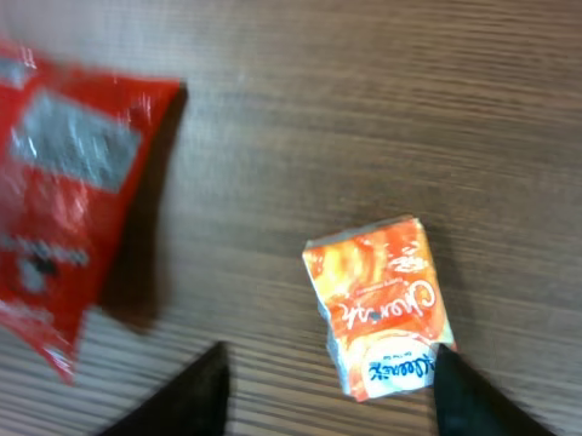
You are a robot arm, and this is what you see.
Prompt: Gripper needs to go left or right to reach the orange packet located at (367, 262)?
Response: right

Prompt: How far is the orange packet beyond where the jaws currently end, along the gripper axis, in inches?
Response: 2.4

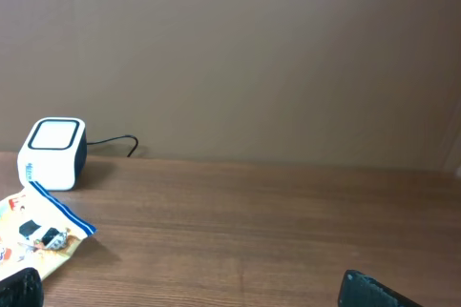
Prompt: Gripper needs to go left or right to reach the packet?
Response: left

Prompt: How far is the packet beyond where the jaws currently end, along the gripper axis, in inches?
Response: 8.1

